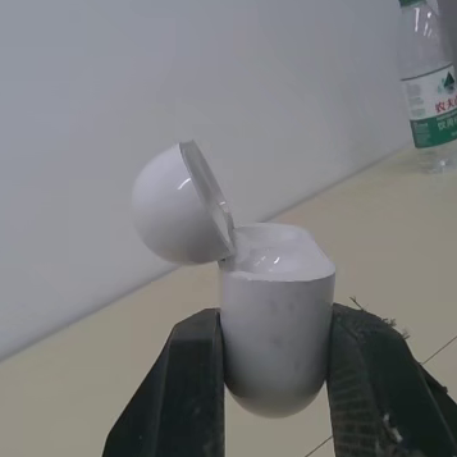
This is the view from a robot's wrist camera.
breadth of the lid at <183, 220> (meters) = 0.016
